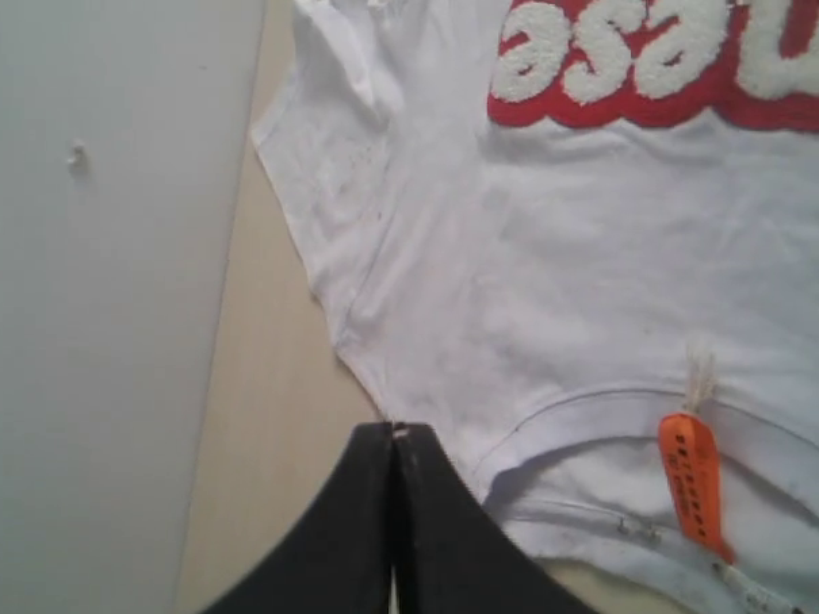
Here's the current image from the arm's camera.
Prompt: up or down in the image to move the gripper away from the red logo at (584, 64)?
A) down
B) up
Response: A

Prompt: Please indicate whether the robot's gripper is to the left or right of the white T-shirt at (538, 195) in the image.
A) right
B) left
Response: B

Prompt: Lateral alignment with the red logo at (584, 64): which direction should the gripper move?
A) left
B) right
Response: B

